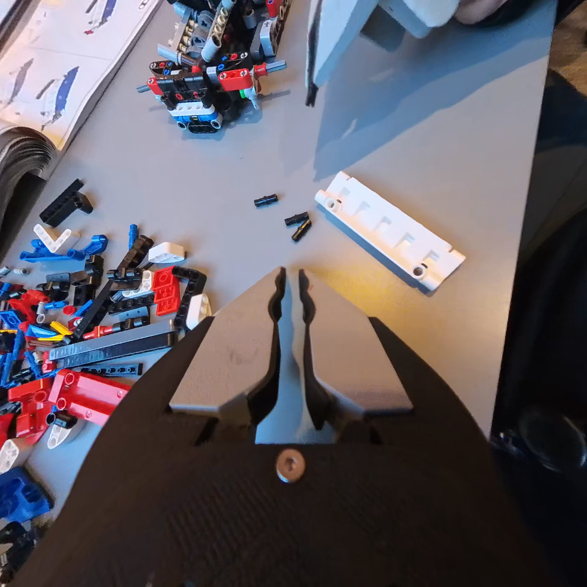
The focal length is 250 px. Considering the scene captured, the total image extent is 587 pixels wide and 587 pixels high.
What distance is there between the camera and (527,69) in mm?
152

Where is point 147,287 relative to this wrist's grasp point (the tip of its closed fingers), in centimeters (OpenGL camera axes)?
(-10.1, -1.1, -2.0)

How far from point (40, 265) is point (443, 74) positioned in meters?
0.340

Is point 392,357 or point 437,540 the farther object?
point 392,357

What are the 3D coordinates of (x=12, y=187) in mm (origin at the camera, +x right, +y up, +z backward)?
(-244, 92, -214)

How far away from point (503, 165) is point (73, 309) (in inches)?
11.93

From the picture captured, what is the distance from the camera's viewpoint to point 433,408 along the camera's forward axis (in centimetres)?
6.4

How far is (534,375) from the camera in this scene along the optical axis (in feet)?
0.427

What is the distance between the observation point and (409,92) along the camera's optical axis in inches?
6.61

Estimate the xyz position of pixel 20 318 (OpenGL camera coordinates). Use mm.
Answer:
(-210, -19, -189)

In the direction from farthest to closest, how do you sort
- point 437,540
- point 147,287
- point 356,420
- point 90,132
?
1. point 90,132
2. point 147,287
3. point 356,420
4. point 437,540

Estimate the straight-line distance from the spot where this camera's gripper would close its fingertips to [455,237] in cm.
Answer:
9.4

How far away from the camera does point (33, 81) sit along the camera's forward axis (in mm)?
269

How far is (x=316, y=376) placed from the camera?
72 mm

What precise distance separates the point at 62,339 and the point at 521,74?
1.164 ft

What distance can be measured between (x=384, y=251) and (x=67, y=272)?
9.38 inches

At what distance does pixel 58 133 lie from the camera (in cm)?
24.0

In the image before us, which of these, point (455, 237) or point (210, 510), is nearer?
point (210, 510)

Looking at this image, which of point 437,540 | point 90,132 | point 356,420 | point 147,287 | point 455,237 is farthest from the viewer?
point 90,132

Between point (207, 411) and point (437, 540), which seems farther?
point (207, 411)

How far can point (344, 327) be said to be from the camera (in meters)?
0.090

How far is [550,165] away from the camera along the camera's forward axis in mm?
218

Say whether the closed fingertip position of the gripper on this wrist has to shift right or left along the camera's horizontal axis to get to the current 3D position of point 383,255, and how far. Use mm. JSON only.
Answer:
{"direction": "right", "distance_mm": 54}

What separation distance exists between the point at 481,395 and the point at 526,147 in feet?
0.467

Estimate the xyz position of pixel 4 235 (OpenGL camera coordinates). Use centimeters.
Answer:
(-26.9, 5.4, -22.9)

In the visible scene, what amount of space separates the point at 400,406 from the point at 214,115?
8.70 inches

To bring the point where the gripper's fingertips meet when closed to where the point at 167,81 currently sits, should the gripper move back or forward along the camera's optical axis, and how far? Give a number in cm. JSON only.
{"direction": "forward", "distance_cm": 2.3}
